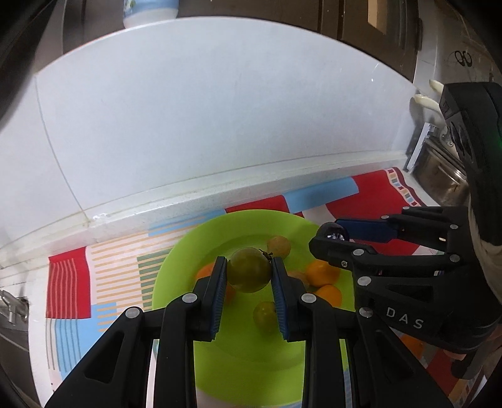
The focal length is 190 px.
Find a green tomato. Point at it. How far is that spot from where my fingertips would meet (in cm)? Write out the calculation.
Where the fingertips would meet: pixel (248, 263), depth ≈ 13.1 cm
Green tomato: pixel (248, 268), depth ≈ 10.4 cm
Ahead = object depth − fingertip depth = 10.4 − 13.1 = -2.7 cm
Right of the fingertips ≈ 0.0 cm
Down from the fingertips ≈ -0.4 cm
Straight-line distance = √(ahead² + right² + down²) = √((-2.7)² + 0.0² + (-0.4)²) = 2.7 cm
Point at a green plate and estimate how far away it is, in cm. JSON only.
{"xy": [244, 367], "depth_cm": 12.7}
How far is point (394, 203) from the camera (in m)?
0.30
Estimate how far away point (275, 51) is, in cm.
14.9
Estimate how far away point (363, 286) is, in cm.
6.9
